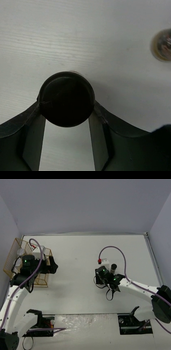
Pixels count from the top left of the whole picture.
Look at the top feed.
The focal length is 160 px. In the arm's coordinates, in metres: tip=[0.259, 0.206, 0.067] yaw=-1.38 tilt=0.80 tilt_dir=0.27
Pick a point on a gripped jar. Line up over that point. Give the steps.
Gripped jar: at (66, 97)
Going straight down, the gripper lands at: (67, 102)
Error right in the image ≈ 0.003 m
Error up in the image ≈ 0.012 m
Image right, in the arm's axes = (cos(yaw), sin(yaw)) = (cos(-1.38), sin(-1.38)) = (0.190, -0.982)
Image up, in the arm's axes = (-sin(yaw), cos(yaw)) = (0.982, 0.190)
Move = error right · image right + error up · image up = 0.003 · (0.190, -0.982) + 0.012 · (0.982, 0.190) = (0.012, -0.001) m
Goal = tip + move = (0.259, 0.206) + (0.012, -0.001) = (0.271, 0.205) m
Length of the move = √(0.012² + (-0.001)²) = 0.012 m
Lined up before the move (within 0.02 m)? 0.012 < 0.02, so yes
